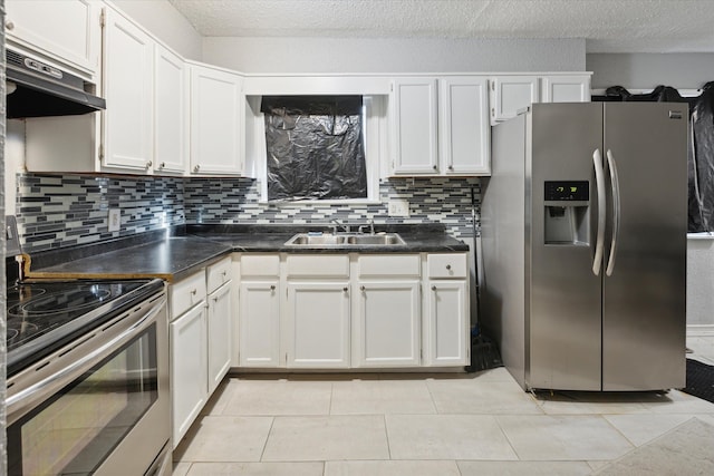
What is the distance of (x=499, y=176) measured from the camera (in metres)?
2.96

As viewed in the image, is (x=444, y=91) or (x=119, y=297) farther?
(x=444, y=91)

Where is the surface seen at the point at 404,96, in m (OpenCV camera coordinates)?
(0.33, -0.98, 3.06)

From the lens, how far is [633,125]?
2.45 m

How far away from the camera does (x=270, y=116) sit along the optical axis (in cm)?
335

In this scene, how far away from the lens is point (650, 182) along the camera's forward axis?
8.08 feet

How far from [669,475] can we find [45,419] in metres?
1.34

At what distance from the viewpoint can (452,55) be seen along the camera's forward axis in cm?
338

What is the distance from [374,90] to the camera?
3.16 m

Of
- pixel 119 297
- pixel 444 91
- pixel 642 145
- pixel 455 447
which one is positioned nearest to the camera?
pixel 119 297

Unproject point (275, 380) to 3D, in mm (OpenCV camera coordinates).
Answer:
(-523, 911, 2828)

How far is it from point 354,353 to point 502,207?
4.42ft

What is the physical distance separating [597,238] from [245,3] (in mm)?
2546

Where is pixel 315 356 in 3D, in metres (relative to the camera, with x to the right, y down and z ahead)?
(-0.26, 0.74, 2.78)

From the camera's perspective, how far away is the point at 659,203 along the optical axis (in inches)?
97.0

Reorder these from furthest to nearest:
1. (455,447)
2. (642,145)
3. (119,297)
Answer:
1. (642,145)
2. (455,447)
3. (119,297)

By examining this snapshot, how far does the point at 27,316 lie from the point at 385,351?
1.94 meters

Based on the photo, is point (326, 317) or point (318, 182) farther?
point (318, 182)

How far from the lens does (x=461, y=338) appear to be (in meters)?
2.79

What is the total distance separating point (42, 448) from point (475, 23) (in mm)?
3304

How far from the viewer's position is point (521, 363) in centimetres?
263

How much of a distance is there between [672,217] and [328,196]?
2189mm

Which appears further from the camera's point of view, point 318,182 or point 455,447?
point 318,182
